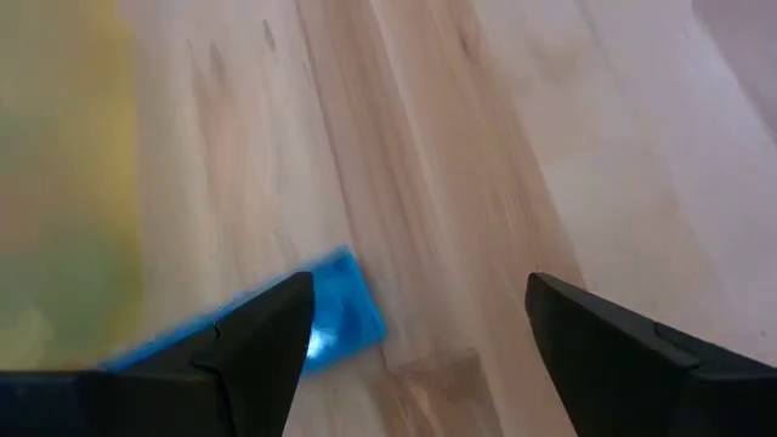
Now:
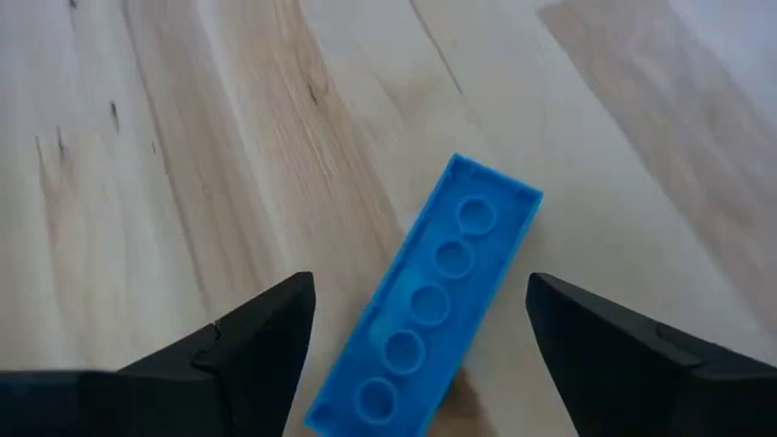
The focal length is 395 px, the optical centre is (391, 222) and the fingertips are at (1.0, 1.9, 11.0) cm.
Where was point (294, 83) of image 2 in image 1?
[448, 35]
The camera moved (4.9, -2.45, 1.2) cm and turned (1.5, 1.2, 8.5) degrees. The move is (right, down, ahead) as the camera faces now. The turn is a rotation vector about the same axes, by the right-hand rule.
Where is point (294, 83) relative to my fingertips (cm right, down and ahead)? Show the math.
In image 1: (448, 35)
Lens distortion: small
Corrected for the turn = (448, 35) rotated by (-1.5, -1.2, -8.5) degrees = (412, 42)
Disparity in x = 412 − 294 = 118 px
Pixels from centre = 412 − 391 = 21 px
Depth = (focal length × move right − pixels from centre × move ahead) ÷ disparity = (395 × 4.9 − 21 × 1.2) ÷ 118 = (1935.5 − 25.2) ÷ 118 = 1910.3 ÷ 118 = 16.2 cm
Right of the camera = (x − centre x) × depth ÷ focal length = (294 − 391) × 16.2 ÷ 395 = -4.0 cm
Down from the camera = (y − centre y) × depth ÷ focal length = (83 − 222) × 16.2 ÷ 395 = -5.7 cm
From the fingertips = (right, down, depth) − fingertips = (-4.0, -5.7, 16.2) − (1.0, 1.9, 11.0) = (-5.0, -7.6, 5.2) cm
Is that point where the fingertips would close? no
